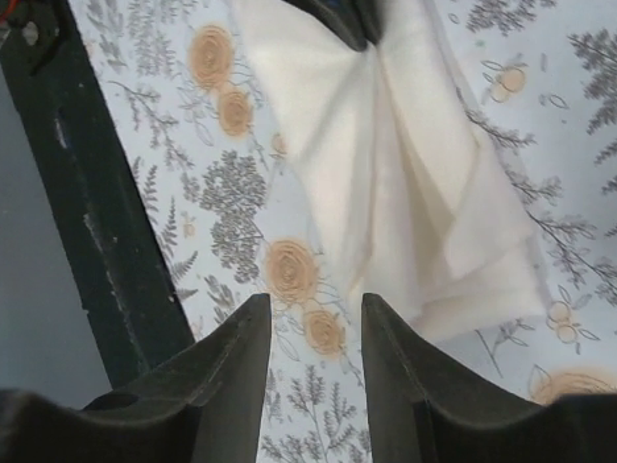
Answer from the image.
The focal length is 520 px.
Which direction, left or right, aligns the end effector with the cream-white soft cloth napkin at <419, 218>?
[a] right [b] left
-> a
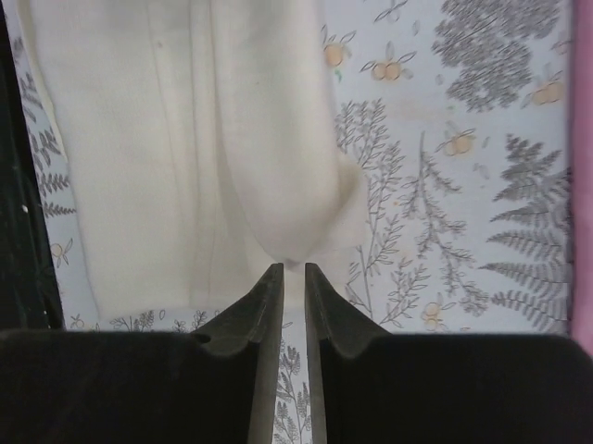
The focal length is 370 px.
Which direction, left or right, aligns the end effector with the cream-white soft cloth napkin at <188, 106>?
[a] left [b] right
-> a
